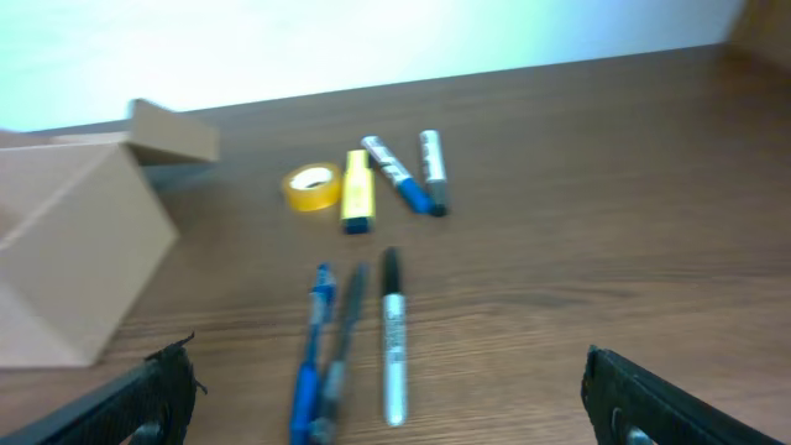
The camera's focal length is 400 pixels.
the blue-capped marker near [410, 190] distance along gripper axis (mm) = 277
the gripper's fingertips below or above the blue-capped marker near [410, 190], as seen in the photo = below
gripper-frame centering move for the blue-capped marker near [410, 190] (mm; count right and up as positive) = (16, -57)
